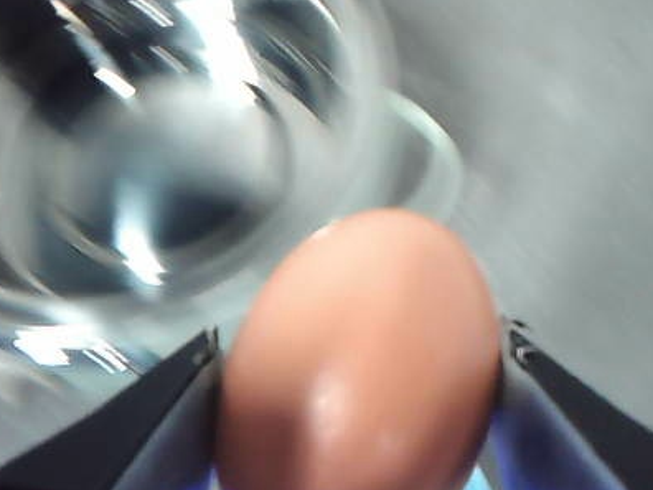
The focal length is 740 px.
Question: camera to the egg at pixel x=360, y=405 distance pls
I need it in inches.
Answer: 4.7

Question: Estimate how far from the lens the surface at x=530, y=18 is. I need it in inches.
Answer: 19.1

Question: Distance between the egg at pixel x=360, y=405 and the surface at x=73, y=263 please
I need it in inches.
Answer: 12.3

